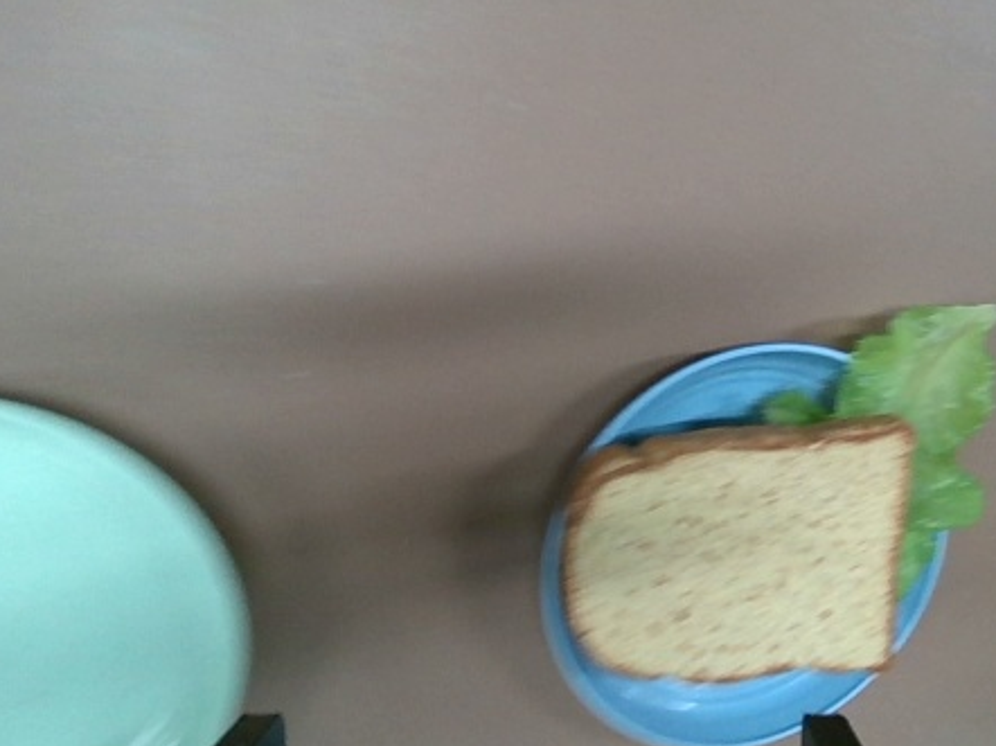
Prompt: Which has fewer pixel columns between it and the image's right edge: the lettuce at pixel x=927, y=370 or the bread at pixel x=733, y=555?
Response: the lettuce

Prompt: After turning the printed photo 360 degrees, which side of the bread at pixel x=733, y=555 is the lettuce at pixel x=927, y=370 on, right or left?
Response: right

